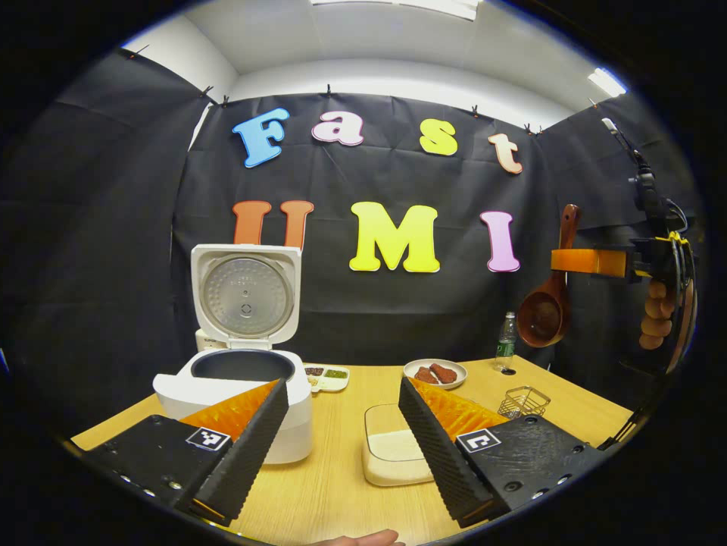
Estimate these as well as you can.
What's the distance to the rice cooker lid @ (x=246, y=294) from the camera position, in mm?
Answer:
454 millimetres or so.
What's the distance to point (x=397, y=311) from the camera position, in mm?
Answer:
902 millimetres or so.
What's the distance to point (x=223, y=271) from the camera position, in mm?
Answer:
426 millimetres or so.
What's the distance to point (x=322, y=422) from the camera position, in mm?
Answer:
419 millimetres or so.
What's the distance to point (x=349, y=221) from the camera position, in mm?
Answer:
917 millimetres or so.
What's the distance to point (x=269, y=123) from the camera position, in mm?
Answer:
863 millimetres or so.
